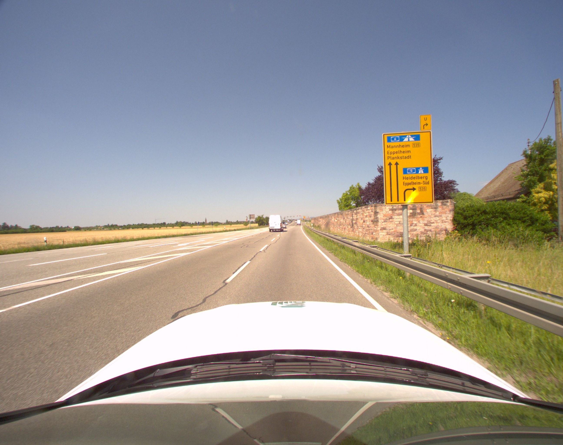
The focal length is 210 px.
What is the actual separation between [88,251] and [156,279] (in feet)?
37.4

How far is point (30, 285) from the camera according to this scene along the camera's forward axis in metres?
5.33

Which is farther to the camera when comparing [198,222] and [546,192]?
[198,222]

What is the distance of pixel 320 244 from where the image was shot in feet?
46.0

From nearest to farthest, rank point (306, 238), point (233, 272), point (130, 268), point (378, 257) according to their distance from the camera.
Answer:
point (378, 257)
point (233, 272)
point (130, 268)
point (306, 238)

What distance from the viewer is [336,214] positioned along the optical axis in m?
22.5

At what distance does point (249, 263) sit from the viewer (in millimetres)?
7892

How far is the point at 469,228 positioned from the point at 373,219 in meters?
4.68

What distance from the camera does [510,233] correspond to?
912 cm

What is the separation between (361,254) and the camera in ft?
24.8

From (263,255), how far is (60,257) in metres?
10.1

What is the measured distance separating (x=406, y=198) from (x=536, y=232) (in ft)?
25.6

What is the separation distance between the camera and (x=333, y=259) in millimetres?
8608

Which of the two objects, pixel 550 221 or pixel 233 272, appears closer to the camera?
pixel 233 272

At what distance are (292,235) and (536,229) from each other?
59.8 ft

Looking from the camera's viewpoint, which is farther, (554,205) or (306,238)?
(306,238)

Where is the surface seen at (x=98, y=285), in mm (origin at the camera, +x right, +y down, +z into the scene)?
(-4630, 1575, 5226)

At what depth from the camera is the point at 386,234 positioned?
12.4 m

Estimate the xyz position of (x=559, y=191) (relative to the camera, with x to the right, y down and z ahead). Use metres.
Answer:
(12.66, -1.36, 9.73)

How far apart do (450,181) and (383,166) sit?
40.1ft

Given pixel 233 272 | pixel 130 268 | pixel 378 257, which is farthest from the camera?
pixel 130 268

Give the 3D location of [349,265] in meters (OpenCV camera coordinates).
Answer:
(2.29, 1.55, 7.48)

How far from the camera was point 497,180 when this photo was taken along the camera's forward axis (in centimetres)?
2339
